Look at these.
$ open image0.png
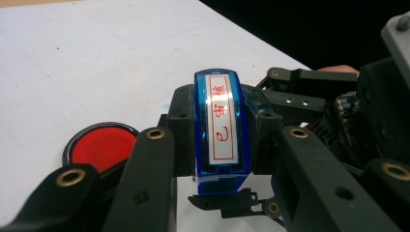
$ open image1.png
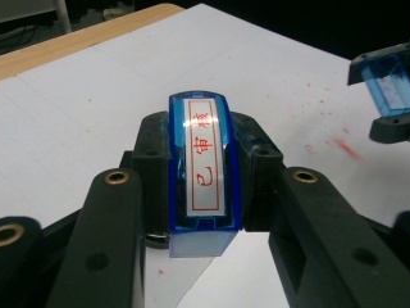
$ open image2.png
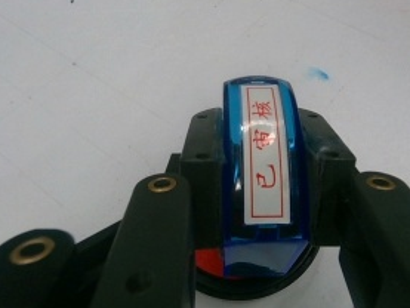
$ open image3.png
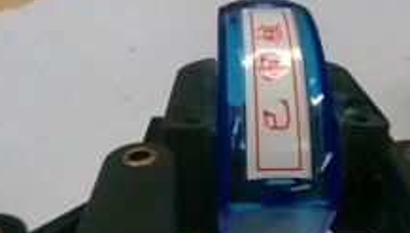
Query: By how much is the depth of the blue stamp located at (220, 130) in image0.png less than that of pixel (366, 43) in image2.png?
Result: 3.6 inches
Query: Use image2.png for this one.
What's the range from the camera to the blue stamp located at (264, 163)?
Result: 3.4 inches
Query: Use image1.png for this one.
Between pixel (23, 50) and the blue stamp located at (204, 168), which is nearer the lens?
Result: the blue stamp located at (204, 168)
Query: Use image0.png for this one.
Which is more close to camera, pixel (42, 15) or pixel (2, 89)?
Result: pixel (2, 89)
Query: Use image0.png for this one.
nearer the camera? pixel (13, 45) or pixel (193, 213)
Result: pixel (193, 213)
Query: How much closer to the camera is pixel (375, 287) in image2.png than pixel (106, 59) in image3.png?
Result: 9.8 inches
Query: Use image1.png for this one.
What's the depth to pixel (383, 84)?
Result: 8.3 inches
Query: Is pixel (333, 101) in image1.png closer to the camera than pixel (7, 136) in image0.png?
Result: nope
